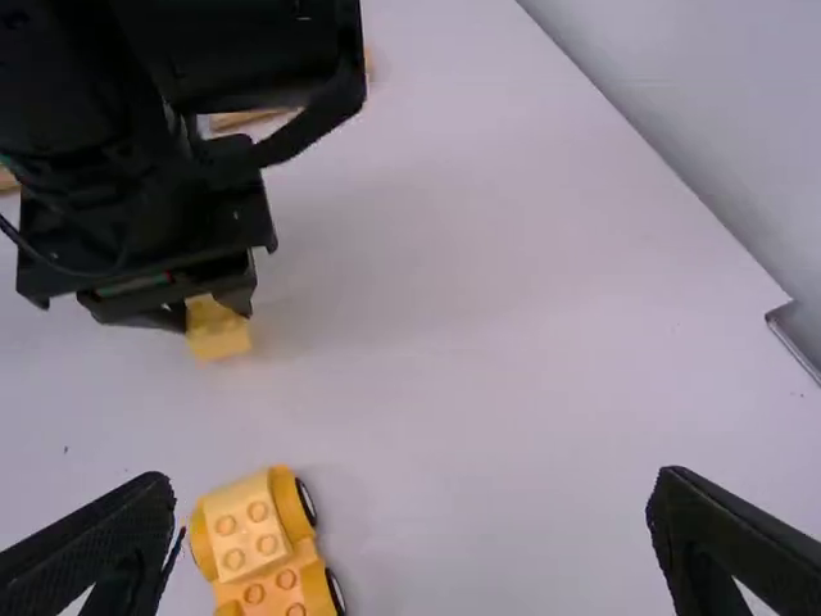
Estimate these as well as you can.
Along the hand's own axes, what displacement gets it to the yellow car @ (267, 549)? 0.069 meters left, 0.128 meters down, 0.091 meters forward
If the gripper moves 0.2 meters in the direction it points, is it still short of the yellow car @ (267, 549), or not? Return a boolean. false
